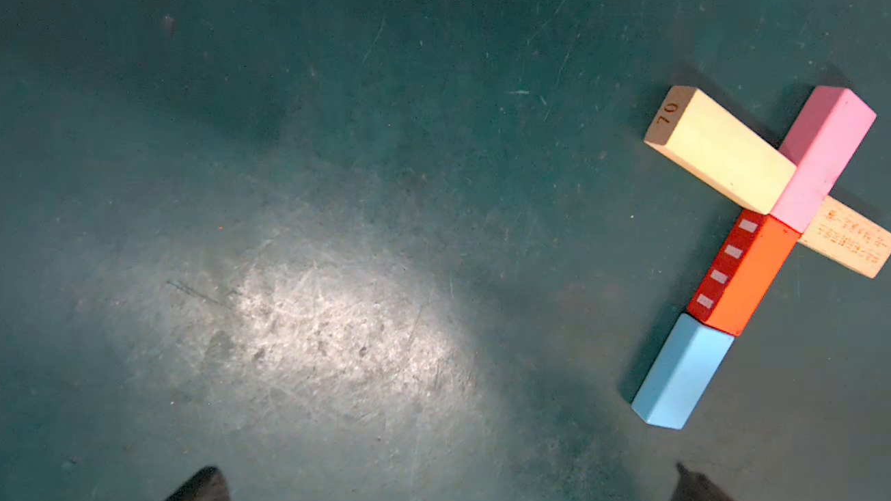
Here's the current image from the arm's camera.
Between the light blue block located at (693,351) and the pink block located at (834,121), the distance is 115 millimeters.
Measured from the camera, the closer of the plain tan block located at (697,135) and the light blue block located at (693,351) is the plain tan block.
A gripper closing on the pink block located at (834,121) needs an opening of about 29 millimeters.
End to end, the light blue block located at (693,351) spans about 54 millimeters.
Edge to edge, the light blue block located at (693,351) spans 29 millimeters.
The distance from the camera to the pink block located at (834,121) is 203 millimeters.
